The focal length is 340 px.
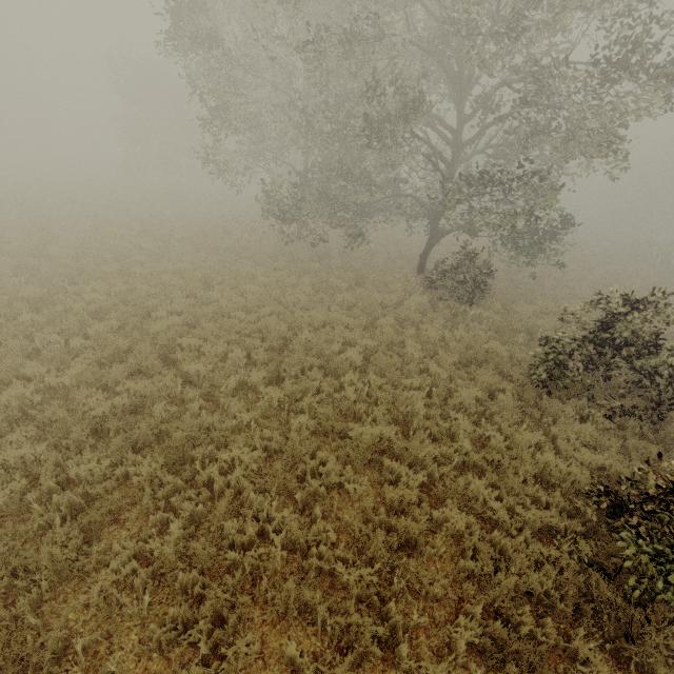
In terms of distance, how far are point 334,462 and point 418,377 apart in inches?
154

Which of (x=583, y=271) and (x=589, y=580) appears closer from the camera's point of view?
(x=589, y=580)

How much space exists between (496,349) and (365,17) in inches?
389

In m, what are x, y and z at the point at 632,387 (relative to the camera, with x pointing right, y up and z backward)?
(8.26, -1.40, -9.42)

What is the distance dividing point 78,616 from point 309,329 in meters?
7.55

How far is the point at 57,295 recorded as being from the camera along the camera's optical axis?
35.2 ft

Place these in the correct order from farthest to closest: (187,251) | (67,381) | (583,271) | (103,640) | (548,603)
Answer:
(583,271) > (187,251) > (67,381) > (548,603) > (103,640)

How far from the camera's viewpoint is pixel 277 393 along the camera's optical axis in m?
7.14

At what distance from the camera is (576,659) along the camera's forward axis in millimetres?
4031

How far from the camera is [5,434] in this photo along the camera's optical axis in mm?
6082

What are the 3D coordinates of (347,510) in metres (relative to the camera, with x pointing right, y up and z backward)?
(0.16, -2.83, -5.50)

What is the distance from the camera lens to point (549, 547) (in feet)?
17.5

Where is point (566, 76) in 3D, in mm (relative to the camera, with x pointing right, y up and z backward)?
(6303, 7172, -9273)

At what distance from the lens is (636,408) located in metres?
7.56

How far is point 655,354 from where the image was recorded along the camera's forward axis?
7.42 meters

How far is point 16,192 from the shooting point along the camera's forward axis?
2466cm

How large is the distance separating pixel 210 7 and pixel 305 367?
15967 mm

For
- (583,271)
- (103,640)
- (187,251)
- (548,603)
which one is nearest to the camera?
(103,640)

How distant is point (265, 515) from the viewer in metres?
5.03

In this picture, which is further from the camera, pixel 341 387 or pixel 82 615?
pixel 341 387

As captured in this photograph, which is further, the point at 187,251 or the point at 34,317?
the point at 187,251

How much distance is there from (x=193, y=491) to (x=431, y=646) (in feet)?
12.5
